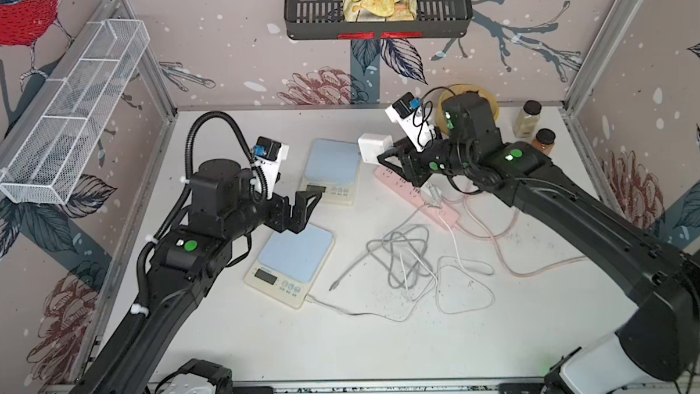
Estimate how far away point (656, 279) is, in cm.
43.3
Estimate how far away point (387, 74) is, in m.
1.205
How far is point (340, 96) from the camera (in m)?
1.255
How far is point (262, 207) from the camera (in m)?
0.657
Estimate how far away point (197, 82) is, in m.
1.214
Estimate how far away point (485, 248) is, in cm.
94.9
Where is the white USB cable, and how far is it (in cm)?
(409, 318), 85.3 cm
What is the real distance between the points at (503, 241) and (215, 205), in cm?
67.8
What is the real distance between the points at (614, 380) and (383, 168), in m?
0.622
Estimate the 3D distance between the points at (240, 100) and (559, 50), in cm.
92.2
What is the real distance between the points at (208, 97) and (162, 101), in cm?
12.8
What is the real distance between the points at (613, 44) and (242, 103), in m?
1.023
